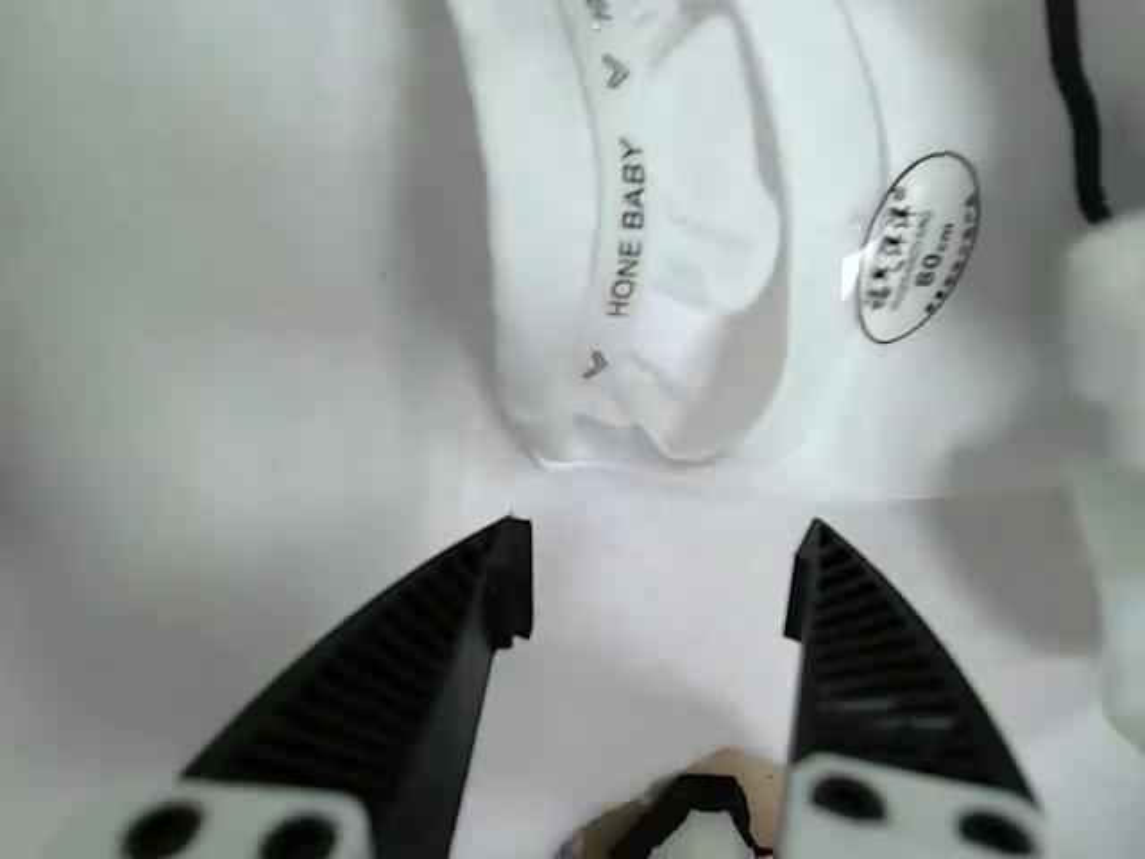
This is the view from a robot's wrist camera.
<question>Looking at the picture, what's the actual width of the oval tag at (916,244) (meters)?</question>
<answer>Approximately 0.020 meters.</answer>
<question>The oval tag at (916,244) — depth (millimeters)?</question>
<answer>Approximately 153 millimeters.</answer>
